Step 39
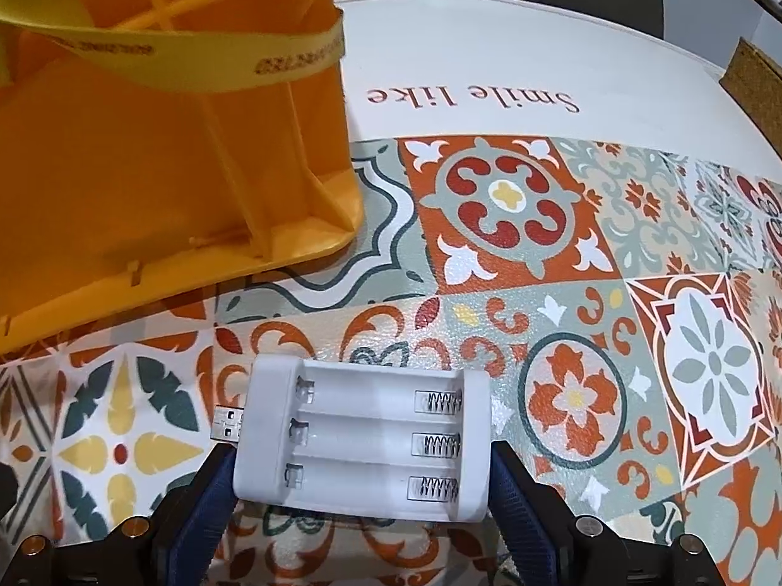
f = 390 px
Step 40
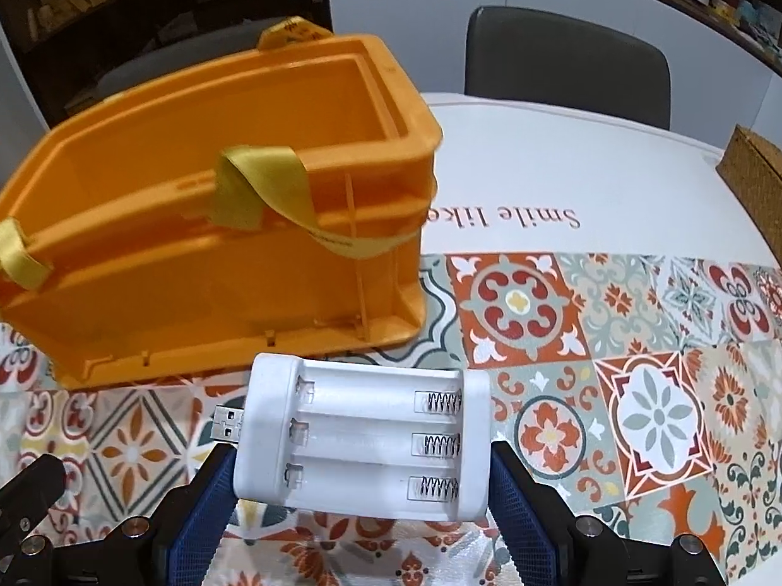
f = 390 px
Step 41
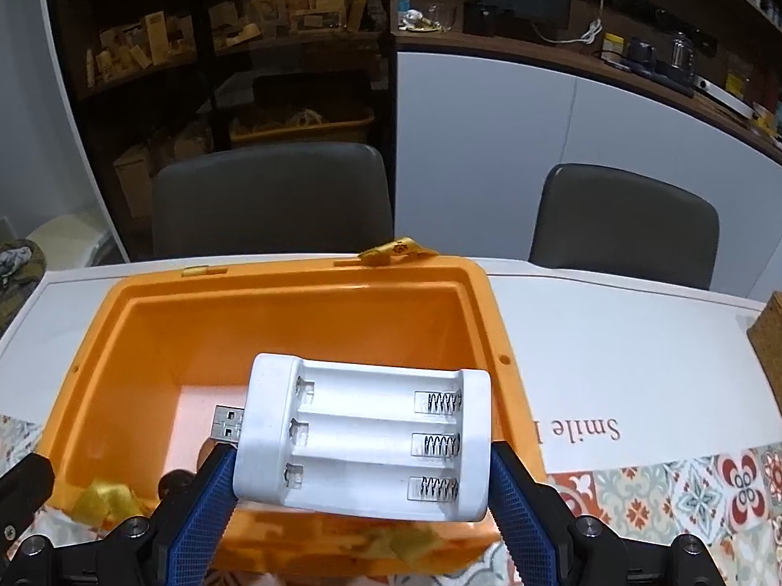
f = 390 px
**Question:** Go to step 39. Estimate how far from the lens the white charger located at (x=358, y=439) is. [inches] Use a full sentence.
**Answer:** Measured from the camera, the white charger located at (x=358, y=439) is 4.5 inches away.

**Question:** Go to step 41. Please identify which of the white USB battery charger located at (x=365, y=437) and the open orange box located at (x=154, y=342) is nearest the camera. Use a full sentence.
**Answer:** Measured from the camera, the closer of the white USB battery charger located at (x=365, y=437) and the open orange box located at (x=154, y=342) is the white USB battery charger.

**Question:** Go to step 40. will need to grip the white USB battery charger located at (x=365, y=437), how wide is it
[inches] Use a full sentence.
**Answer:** The width across the white USB battery charger located at (x=365, y=437) works out to 1.8 inches.

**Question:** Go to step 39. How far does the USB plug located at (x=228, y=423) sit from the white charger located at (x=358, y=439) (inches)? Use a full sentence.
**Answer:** Measured point to point, the white charger located at (x=358, y=439) and the USB plug located at (x=228, y=423) are 1.9 inches apart.

